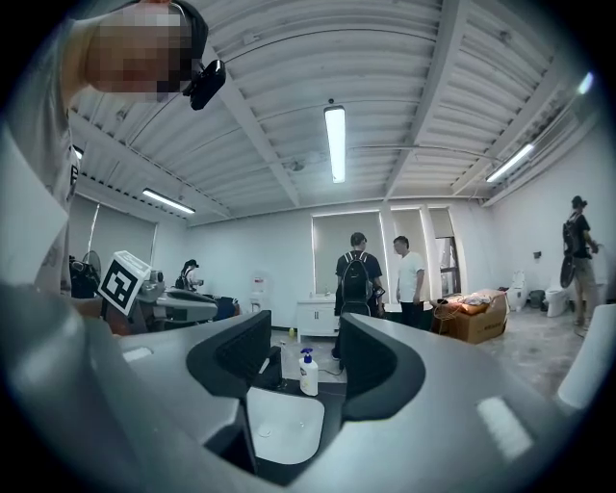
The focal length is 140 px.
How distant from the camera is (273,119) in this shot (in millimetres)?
1298

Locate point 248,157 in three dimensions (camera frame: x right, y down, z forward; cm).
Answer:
(-82.9, -123.2, 183.1)

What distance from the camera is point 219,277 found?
3.316 meters

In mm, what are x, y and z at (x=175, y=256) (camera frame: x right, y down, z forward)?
(-3869, 395, 3434)

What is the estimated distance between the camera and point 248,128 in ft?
3.988

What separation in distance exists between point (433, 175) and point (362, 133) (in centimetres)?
183.2

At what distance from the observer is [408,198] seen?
9.213 ft

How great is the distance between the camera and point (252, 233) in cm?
339.1

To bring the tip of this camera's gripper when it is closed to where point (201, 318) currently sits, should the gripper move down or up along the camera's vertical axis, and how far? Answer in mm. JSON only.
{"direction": "down", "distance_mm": 62}

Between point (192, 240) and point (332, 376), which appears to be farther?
point (192, 240)

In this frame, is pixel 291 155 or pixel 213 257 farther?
pixel 213 257

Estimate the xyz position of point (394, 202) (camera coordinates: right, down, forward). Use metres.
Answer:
(1.924, -0.894, 2.860)

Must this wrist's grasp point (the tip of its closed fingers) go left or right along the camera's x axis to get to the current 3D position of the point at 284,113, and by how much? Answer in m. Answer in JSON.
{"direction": "left", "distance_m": 0.228}

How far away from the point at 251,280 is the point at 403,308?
297.3cm

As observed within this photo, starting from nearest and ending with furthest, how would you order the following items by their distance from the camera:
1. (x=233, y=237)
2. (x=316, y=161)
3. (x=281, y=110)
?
(x=281, y=110) < (x=316, y=161) < (x=233, y=237)

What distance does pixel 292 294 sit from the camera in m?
2.908

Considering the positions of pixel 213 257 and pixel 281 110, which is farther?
pixel 213 257

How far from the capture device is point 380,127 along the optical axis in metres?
1.369

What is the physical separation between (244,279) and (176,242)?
2.631 meters

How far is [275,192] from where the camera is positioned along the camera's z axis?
9.267 feet

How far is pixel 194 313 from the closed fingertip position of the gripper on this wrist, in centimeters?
18.1

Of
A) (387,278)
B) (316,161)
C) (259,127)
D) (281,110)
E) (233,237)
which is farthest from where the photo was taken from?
(233,237)

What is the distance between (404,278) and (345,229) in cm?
162.1

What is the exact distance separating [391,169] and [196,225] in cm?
518.7

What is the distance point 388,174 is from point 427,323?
2.619 metres

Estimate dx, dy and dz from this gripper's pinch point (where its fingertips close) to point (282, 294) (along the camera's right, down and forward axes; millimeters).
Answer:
(-501, 1018, 2835)

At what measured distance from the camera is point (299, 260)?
9.993ft
